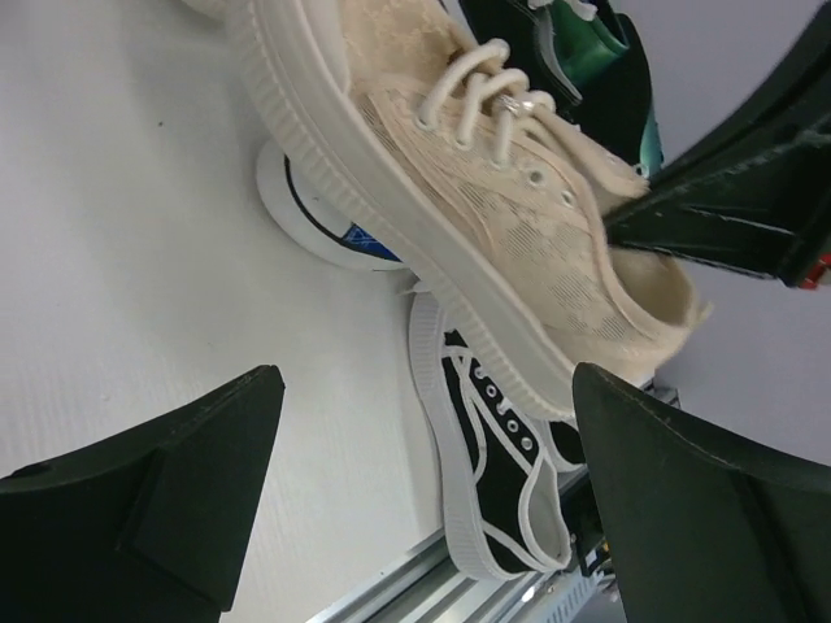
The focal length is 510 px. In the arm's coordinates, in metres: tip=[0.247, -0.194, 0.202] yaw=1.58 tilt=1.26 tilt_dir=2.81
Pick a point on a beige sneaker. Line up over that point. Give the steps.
Beige sneaker: at (425, 139)
Going straight down, the gripper lands at: (185, 405)
Offset right in the image: about 0.013 m
Offset up in the image: about 0.091 m
Image right, in the arm's axes = (cos(yaw), sin(yaw)) = (cos(1.58), sin(1.58)) = (-0.009, 1.000)
Image up, in the arm's axes = (-sin(yaw), cos(yaw)) = (-1.000, -0.009)
Move = offset right * image right + offset up * image up = 0.013 * (-0.009, 1.000) + 0.091 * (-1.000, -0.009) = (-0.091, 0.012) m
Goal = tip + move = (0.247, -0.194) + (-0.091, 0.012) = (0.156, -0.182) m
Distance to move = sqrt((-0.091)^2 + 0.012^2) = 0.092 m
Lined up before moving (within 0.02 m)? 0.092 >= 0.02, so no
